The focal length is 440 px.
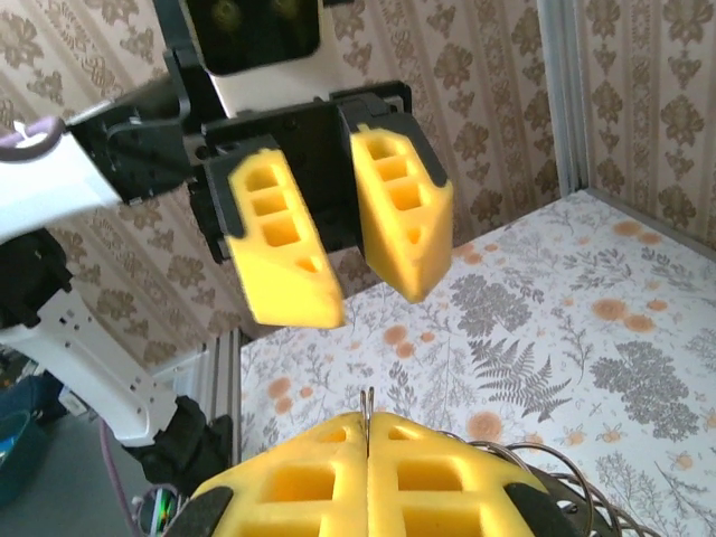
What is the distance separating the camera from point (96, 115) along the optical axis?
0.823 feet

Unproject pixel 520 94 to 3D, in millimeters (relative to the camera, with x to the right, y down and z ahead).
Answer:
(280, -305, 763)

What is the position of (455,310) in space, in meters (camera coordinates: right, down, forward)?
(0.149, 0.067, 0.689)

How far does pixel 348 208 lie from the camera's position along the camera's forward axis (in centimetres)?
19.6

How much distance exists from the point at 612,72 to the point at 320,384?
65.8cm

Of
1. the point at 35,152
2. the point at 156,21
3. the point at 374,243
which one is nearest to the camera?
the point at 374,243

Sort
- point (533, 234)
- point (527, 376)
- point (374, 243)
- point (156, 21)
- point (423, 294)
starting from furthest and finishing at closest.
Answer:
point (533, 234)
point (156, 21)
point (527, 376)
point (374, 243)
point (423, 294)

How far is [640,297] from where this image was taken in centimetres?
58.1

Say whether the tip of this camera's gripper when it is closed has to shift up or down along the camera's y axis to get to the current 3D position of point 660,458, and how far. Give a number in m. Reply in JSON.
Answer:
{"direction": "down", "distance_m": 0.152}

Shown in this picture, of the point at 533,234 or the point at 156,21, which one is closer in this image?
the point at 156,21

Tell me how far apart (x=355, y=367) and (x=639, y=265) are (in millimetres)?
441

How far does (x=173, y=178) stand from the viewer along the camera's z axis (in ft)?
0.846

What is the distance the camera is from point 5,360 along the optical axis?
3.526 ft

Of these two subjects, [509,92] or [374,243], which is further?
[509,92]

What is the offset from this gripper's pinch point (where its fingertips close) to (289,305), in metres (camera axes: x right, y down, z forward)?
(-0.022, -0.024, 0.036)

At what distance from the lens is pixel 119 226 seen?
2.362 ft

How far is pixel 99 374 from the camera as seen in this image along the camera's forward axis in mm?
448

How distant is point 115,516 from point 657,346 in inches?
29.61

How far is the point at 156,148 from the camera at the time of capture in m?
0.246

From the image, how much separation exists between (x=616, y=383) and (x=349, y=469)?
0.536 metres

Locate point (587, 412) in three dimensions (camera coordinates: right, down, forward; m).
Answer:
(0.255, 0.162, 0.487)

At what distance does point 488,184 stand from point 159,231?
60.4cm

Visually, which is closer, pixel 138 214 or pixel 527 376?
pixel 527 376

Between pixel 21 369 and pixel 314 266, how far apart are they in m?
1.272

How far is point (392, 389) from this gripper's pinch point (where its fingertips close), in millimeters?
538

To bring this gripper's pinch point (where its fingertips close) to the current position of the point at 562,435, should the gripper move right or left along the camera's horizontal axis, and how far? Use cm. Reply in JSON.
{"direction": "right", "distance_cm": 22.0}

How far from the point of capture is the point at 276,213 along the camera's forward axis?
0.135 metres
